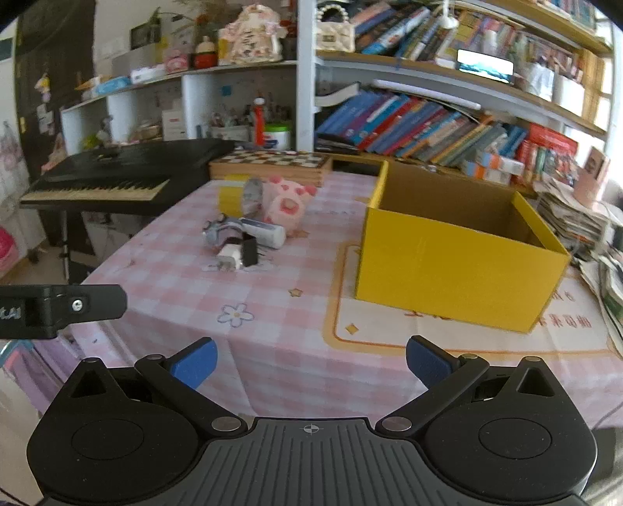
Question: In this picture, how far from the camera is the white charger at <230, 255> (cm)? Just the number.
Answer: 36.9

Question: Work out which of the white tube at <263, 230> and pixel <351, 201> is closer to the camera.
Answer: white tube at <263, 230>

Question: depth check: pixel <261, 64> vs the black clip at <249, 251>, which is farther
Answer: pixel <261, 64>

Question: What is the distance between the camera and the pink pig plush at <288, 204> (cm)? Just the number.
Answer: 42.6

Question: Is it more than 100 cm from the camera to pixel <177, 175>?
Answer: no

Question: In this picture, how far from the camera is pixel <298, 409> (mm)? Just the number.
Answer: 345

